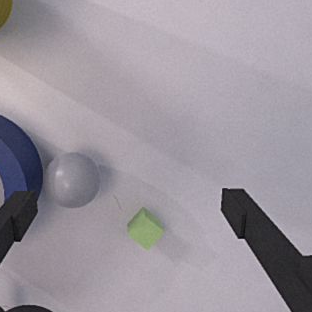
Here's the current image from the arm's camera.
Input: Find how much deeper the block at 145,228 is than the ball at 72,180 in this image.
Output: Approx. 3.8 centimeters
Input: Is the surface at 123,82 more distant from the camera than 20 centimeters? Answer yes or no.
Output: Yes
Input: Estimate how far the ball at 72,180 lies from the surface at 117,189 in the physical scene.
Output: Approx. 5.7 centimeters
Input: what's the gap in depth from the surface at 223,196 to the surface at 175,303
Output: Approx. 18.0 centimeters
